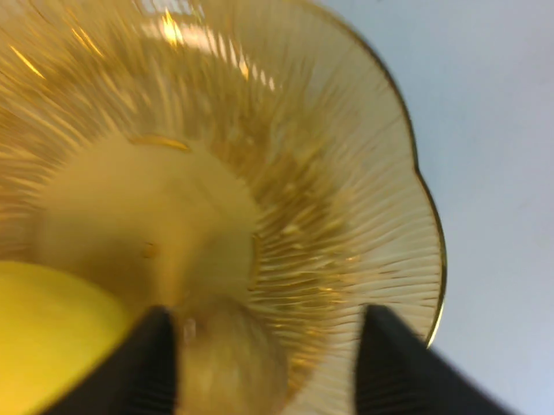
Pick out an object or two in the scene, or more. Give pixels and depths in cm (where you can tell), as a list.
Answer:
- lemon (6, 334): 17.9 cm
- plate (405, 172)
- blurred fruit (231, 358)

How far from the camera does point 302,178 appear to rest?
0.256 metres

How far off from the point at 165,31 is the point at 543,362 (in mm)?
249

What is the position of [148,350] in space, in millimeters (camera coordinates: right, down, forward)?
(-23, 26, 92)

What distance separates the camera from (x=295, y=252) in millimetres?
253

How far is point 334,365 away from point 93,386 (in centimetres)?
17.7

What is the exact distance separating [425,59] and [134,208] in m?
0.169

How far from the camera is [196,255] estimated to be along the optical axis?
0.801 ft

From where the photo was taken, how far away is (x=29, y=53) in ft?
0.724

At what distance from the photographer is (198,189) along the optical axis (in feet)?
0.806

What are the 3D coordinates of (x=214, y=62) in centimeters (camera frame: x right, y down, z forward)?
(-2.9, -6.8, 24.3)

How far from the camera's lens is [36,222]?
230 millimetres

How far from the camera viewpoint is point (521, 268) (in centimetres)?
27.8

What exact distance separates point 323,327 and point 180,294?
0.227 ft

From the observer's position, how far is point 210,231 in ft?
0.806
